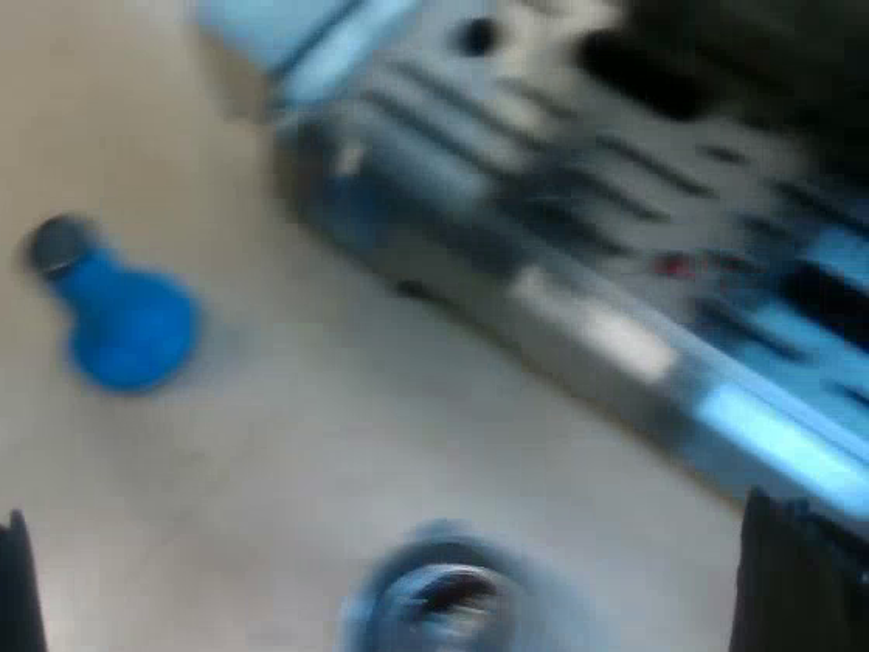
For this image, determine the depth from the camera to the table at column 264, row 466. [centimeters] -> 34.8
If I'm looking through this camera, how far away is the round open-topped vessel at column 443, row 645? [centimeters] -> 29.8
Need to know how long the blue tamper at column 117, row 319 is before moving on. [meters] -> 0.071
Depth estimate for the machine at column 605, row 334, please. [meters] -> 0.294
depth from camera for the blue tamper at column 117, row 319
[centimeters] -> 34.5
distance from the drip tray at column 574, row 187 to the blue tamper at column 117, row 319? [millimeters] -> 168
